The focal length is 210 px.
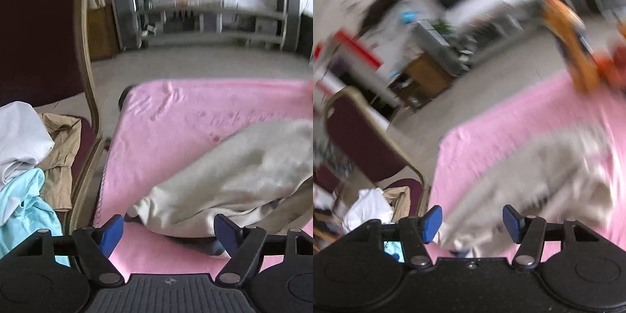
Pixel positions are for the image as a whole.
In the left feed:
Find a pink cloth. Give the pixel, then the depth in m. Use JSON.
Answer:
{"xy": [224, 118], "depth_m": 0.446}

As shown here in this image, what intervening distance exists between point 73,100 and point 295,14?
2.431 meters

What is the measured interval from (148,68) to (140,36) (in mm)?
624

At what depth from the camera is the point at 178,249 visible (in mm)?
261

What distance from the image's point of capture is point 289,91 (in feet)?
1.689

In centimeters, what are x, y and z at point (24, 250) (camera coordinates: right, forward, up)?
(-6.0, 7.1, -4.0)

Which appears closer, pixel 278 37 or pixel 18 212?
pixel 18 212

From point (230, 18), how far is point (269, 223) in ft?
7.850

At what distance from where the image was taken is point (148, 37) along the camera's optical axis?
1998 mm

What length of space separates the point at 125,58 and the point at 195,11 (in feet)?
2.995

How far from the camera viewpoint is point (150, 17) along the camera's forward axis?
188.1 cm

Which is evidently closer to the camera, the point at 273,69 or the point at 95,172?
the point at 95,172

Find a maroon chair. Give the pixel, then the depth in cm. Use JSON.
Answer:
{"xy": [31, 38], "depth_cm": 37.9}

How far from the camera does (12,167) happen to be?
9.59 inches

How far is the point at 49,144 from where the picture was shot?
28.4 cm

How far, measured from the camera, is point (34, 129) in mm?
285

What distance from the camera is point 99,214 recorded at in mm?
316

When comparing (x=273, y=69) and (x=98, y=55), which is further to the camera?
(x=98, y=55)

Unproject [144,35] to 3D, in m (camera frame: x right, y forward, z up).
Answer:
(-0.148, 1.981, 1.322)
